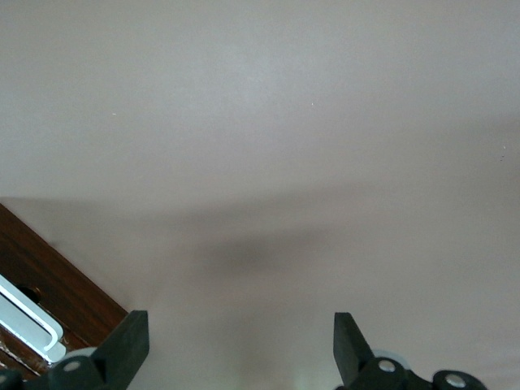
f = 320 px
<question>Figure out the distance from the fingertips to the handle at (28,323). Give it in mm.</question>
<answer>I estimate 410 mm.</answer>
